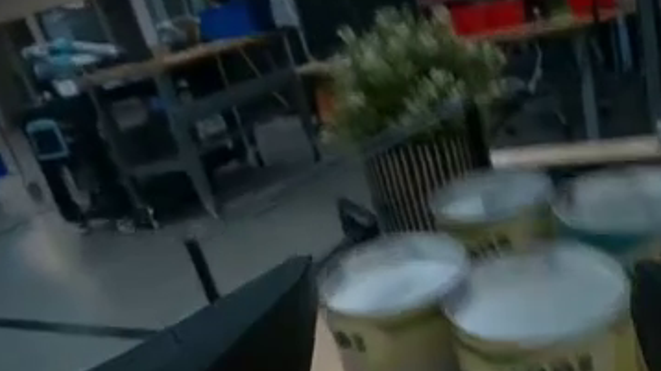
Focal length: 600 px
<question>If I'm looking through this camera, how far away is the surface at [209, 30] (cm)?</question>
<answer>about 392 centimetres</answer>
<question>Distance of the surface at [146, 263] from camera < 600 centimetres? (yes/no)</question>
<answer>yes</answer>
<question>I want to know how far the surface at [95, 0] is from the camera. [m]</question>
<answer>about 4.93 metres</answer>
